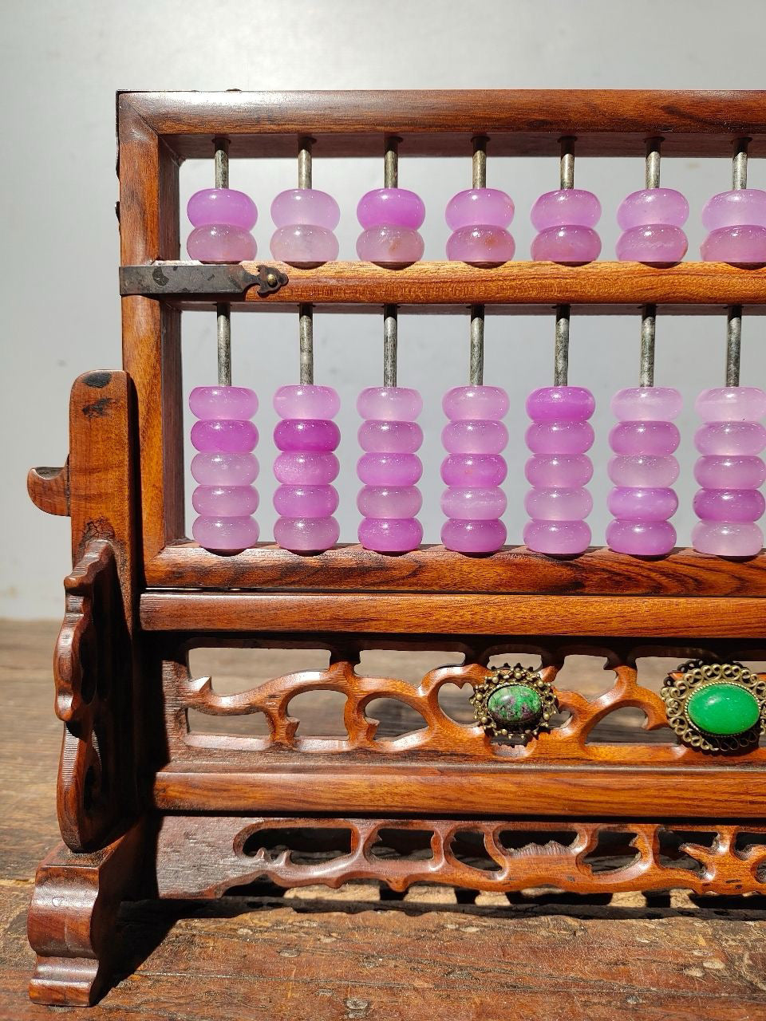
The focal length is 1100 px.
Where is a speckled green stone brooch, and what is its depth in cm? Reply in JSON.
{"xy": [514, 702], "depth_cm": 30.0}
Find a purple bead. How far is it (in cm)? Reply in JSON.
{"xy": [645, 437], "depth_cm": 30.7}
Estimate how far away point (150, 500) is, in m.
0.30
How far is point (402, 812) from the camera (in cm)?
30.3
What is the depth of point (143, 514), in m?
0.30
